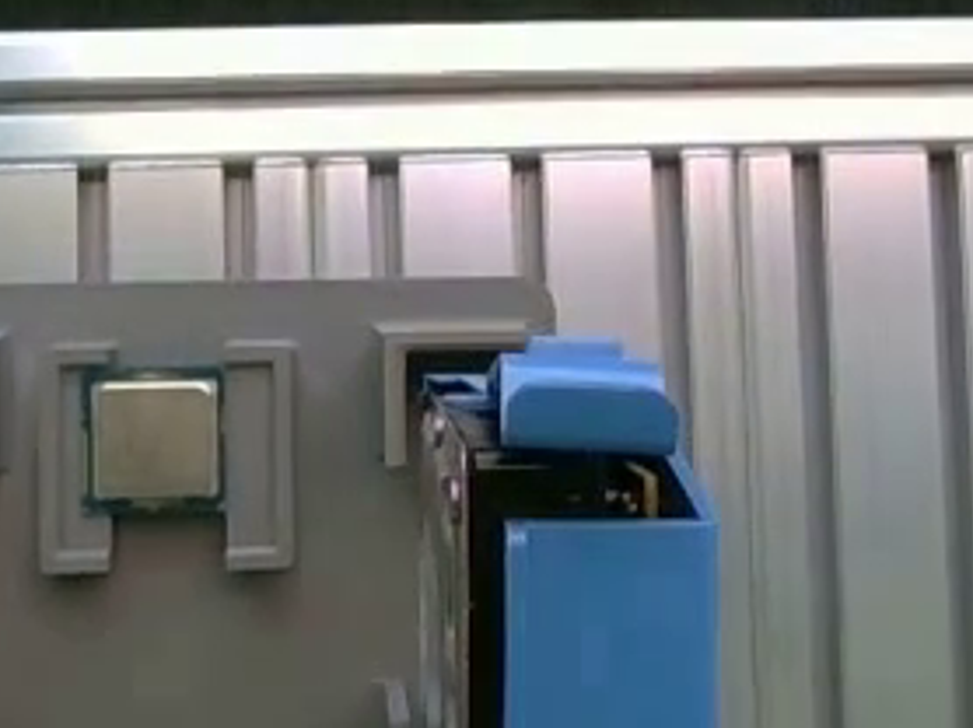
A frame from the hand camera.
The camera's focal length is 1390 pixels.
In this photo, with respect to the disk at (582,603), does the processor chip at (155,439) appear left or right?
Left
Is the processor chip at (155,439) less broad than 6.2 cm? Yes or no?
Yes
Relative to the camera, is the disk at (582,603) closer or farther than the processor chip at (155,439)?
Closer
